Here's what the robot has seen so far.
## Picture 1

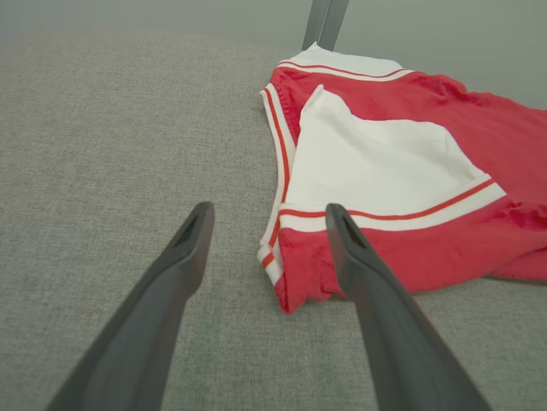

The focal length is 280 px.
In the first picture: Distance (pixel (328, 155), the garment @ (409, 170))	0.059 meters
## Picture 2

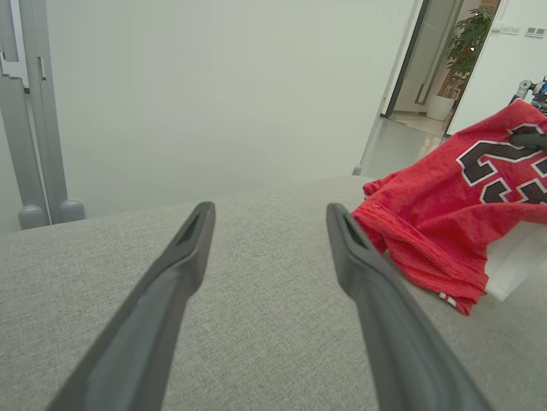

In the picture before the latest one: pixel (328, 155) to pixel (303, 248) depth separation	0.054 meters
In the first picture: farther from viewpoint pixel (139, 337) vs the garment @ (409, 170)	the garment @ (409, 170)
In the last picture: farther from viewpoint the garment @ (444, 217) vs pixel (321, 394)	the garment @ (444, 217)
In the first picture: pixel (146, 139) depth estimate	0.194 meters
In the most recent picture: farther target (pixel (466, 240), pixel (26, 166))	pixel (26, 166)
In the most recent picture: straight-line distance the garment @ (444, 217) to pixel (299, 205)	0.192 meters
